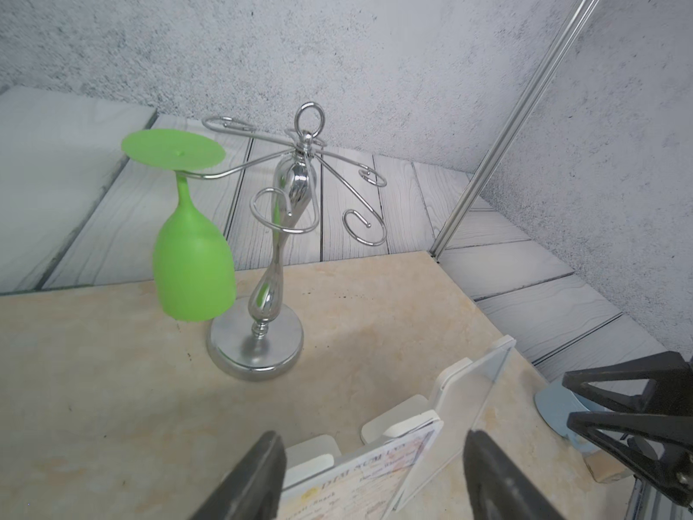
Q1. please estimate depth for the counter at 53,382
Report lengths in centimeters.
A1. ~35.5 centimeters

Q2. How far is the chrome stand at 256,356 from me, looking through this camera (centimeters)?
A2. ~43.8 centimeters

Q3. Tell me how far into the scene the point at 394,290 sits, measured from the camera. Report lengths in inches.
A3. ~28.1 inches

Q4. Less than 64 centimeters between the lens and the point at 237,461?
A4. yes

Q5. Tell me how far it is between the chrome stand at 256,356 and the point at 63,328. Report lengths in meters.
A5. ~0.243 meters

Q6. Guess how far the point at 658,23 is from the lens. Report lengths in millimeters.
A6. ~538 millimeters

